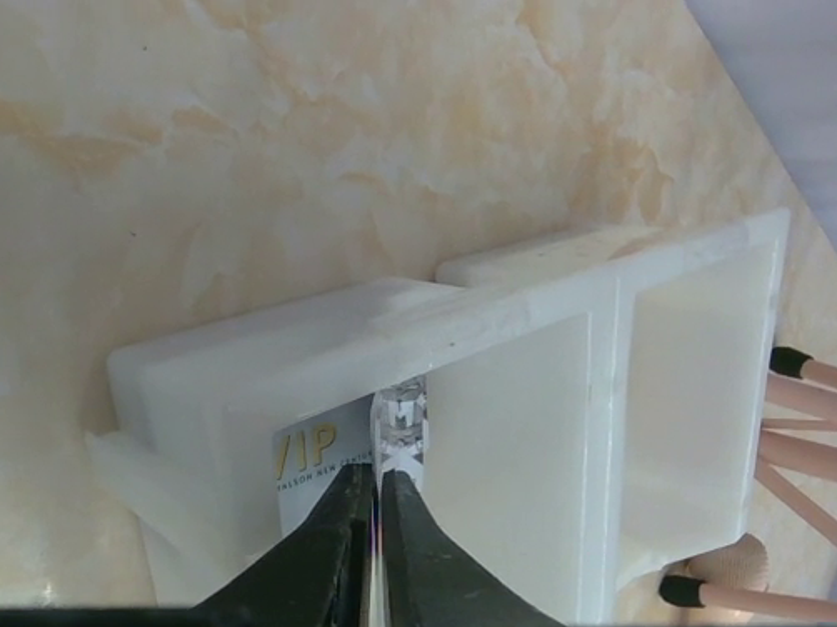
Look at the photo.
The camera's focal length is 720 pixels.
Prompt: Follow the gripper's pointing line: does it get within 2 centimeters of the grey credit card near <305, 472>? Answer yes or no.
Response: No.

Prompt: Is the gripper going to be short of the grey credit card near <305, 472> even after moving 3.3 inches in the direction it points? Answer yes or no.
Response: No.

